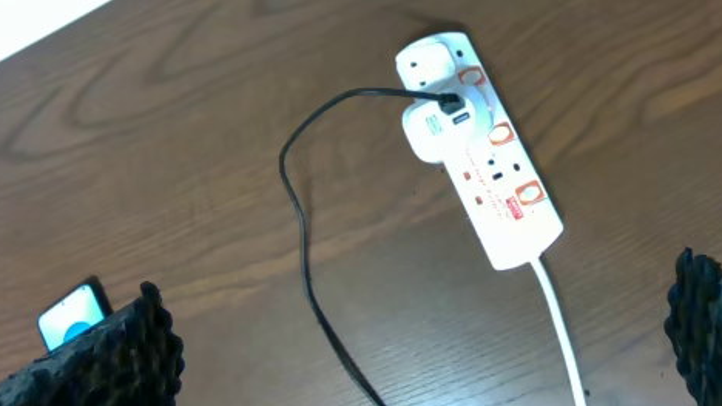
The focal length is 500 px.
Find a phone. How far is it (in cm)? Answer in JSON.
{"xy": [82, 309], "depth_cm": 49.0}
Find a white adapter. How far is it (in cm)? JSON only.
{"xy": [463, 136], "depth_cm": 39.1}
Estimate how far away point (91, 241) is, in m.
0.509
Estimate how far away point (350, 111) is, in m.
0.471
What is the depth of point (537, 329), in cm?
41.3
